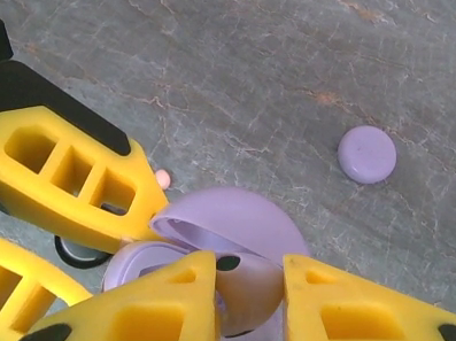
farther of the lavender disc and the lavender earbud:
The lavender disc.
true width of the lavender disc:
4.9 centimeters.
